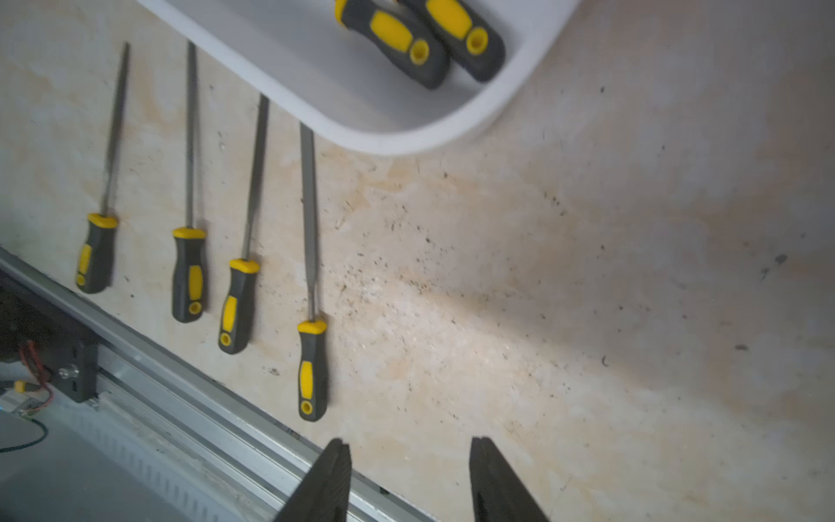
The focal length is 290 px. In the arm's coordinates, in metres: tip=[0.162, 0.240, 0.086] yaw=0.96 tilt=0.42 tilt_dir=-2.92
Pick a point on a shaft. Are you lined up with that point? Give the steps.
Shaft: at (117, 118)
Going straight down, the gripper lands at: (454, 345)
Error right in the image ≈ -0.242 m
Error up in the image ≈ 0.127 m
Image right, in the arm's axes = (cos(yaw), sin(yaw)) = (cos(0.96), sin(0.96)) = (0.574, 0.819)
Image up, in the arm's axes = (-sin(yaw), cos(yaw)) = (-0.819, 0.574)
Move = error right × image right + error up × image up = -0.242 × (0.574, 0.819) + 0.127 × (-0.819, 0.574) = (-0.243, -0.125) m
Goal = tip + move = (0.162, 0.240) + (-0.243, -0.125) = (-0.081, 0.115) m
Length of the move = √((-0.243)² + (-0.125)²) = 0.273 m
Lined up (within 0.02 m)? 0.273 ≥ 0.02, so no
